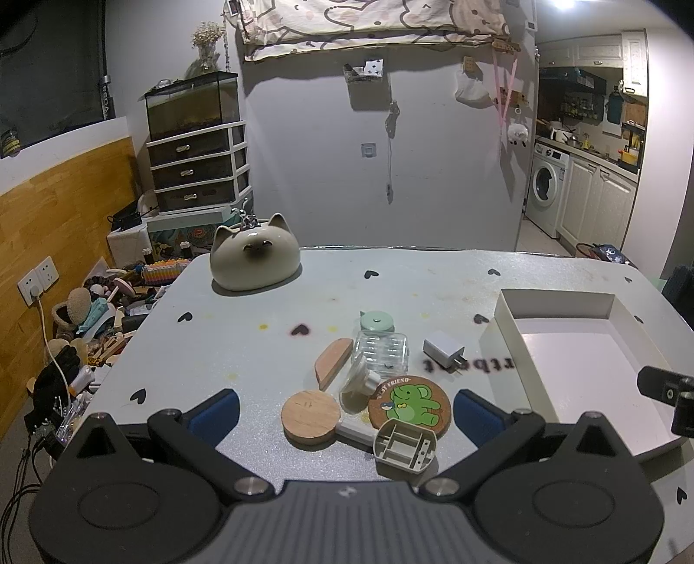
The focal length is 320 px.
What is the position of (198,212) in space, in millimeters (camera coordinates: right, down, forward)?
(-514, -360, 1000)

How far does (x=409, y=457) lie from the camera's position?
1.013 feet

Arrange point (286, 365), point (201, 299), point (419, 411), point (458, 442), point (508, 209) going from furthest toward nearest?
point (508, 209) → point (201, 299) → point (286, 365) → point (419, 411) → point (458, 442)

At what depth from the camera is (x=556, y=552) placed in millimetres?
35

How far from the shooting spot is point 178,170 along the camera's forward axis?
0.955 m

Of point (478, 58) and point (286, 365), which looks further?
point (478, 58)

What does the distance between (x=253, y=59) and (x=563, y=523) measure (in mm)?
1326

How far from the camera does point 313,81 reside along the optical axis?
37.56 inches

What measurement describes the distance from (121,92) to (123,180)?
429 mm

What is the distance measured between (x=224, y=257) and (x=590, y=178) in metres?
2.657

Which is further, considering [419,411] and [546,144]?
[546,144]

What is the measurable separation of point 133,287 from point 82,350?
359mm

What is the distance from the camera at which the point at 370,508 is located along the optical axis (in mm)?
54

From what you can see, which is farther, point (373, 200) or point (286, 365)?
point (373, 200)

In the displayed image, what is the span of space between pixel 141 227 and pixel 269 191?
539 mm

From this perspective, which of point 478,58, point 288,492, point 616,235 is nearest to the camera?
point 288,492

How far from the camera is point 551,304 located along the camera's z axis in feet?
1.611

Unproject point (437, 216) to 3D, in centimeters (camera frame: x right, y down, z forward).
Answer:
(37.3, -41.5, 126.1)

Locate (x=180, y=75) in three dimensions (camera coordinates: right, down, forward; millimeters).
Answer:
(-671, -969, 899)

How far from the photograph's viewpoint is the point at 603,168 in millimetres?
1629

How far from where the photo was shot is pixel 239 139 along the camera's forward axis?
1.027m

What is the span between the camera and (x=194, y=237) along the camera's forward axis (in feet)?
3.400

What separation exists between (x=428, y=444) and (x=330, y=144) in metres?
1.133
